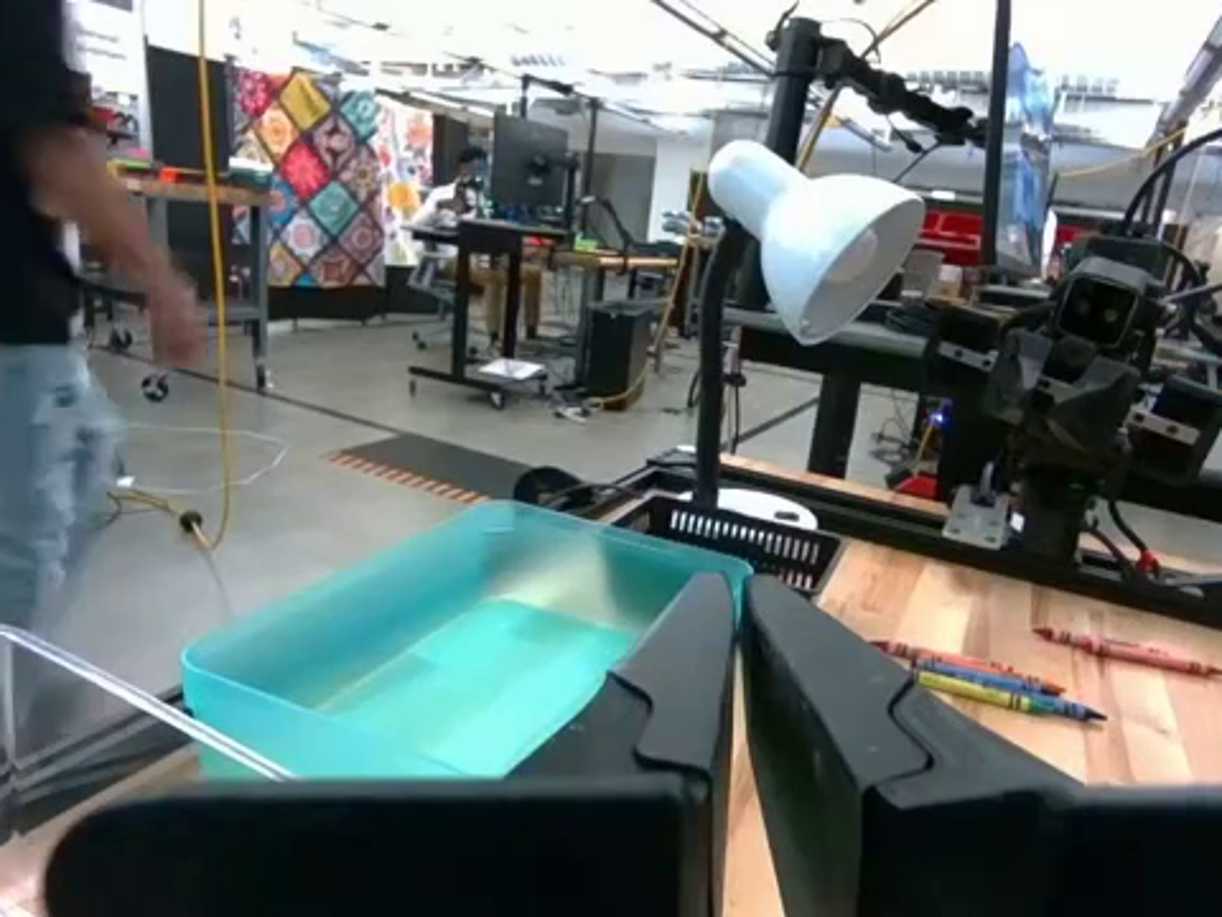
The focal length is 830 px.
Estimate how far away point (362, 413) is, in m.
4.045
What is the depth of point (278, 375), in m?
4.571
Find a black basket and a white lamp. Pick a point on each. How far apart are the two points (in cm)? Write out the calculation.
Black basket: pixel (790, 551), depth ~ 61.0 cm
White lamp: pixel (836, 225), depth ~ 55.9 cm
Gap in the image plane ~ 22.7 cm
Depth gap = 61.0 - 55.9 = 5.1 cm
Distance = sqrt(gap in the image plane**2 + depth gap**2) = sqrt(22.7**2 + 5.1**2) = 23.3 cm
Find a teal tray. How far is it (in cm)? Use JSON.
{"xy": [411, 673], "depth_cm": 45.8}
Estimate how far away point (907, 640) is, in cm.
57.5
